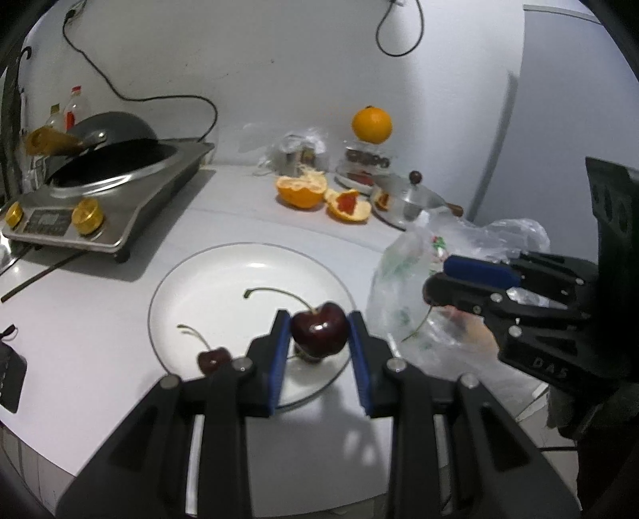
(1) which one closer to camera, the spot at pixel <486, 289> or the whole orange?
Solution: The spot at pixel <486, 289>.
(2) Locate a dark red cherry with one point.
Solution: <318, 334>
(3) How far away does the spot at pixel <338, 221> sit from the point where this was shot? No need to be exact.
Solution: 433mm.
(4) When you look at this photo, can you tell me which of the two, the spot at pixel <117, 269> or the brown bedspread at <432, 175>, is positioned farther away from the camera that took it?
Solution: No brown bedspread visible.
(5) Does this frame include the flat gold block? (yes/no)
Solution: No.
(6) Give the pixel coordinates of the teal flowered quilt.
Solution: No teal flowered quilt visible.
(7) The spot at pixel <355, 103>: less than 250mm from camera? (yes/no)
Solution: No.
